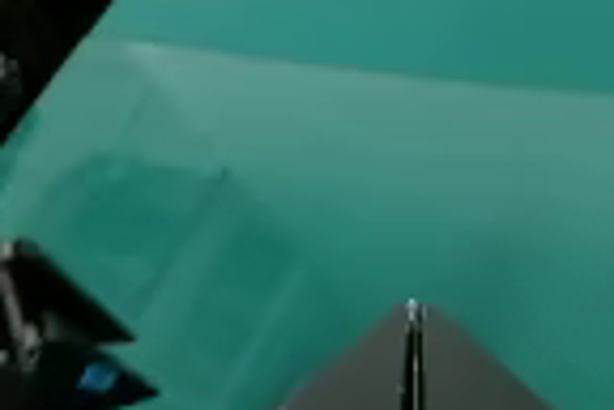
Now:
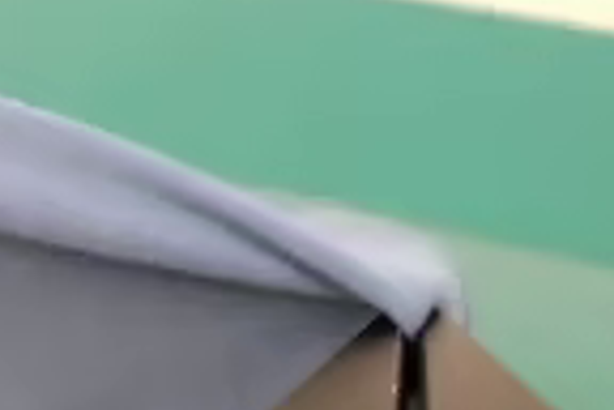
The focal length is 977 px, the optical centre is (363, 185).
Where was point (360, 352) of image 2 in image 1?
on the gripper
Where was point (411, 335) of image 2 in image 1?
on the gripper
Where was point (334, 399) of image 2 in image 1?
on the gripper
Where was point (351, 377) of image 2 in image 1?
on the gripper
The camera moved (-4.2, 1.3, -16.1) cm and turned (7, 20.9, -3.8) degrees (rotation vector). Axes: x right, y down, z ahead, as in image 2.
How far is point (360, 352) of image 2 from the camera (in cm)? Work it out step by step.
In image 1: it moves with the camera, so can't triangulate
Depth by eye ~ 14.4 cm
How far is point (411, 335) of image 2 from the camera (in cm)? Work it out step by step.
In image 1: it moves with the camera, so can't triangulate
Depth by eye ~ 15.1 cm
